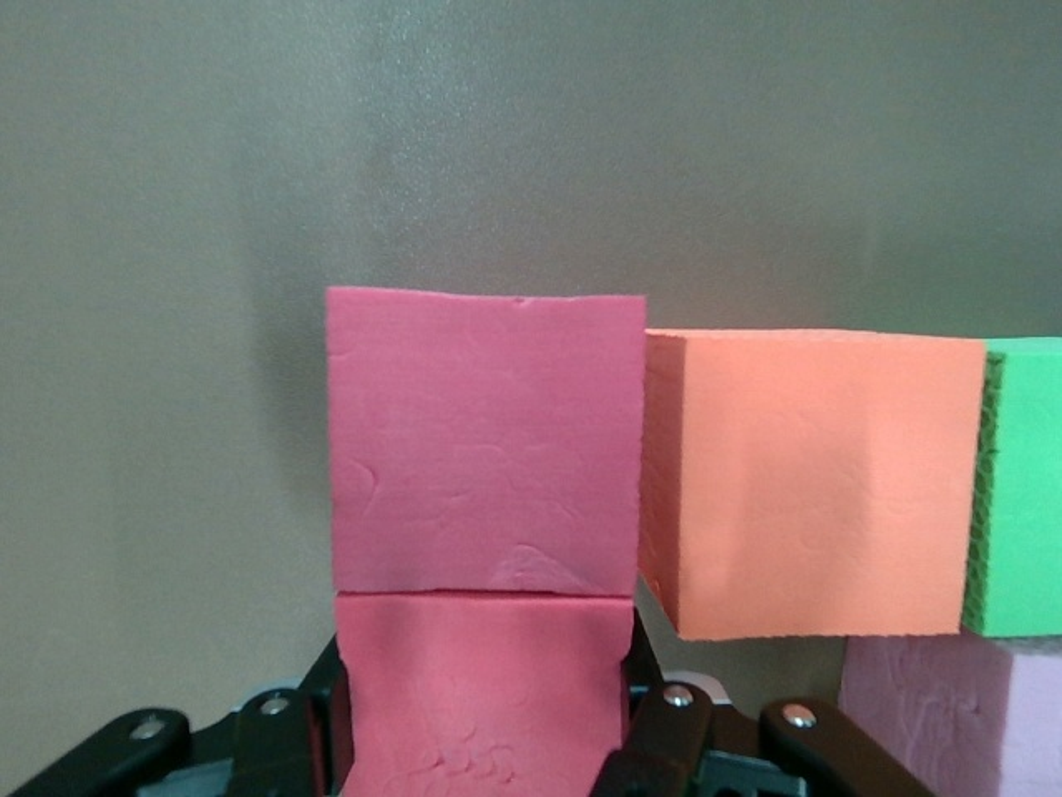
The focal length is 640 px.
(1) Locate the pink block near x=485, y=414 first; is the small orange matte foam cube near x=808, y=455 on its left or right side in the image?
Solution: Right
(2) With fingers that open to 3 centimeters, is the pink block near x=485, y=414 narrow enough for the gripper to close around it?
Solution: No
